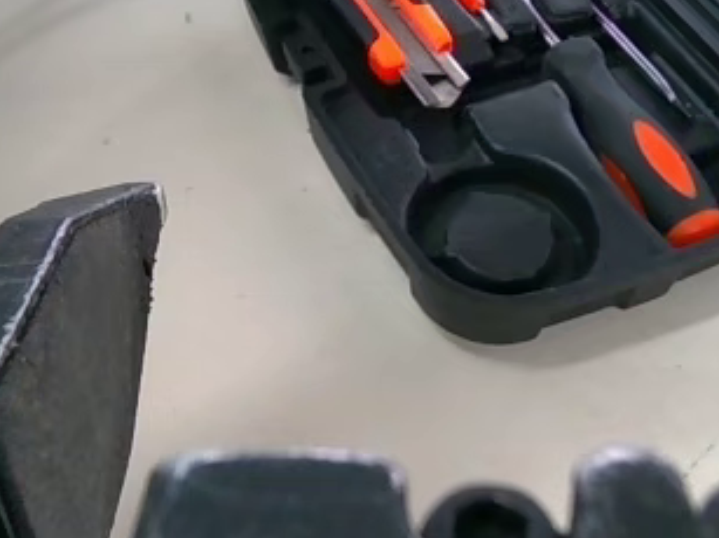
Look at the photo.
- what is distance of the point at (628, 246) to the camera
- roughly 26.4 cm
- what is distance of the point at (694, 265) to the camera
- roughly 26.2 cm
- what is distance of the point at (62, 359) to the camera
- roughly 7.3 cm
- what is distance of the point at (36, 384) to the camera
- roughly 6.8 cm
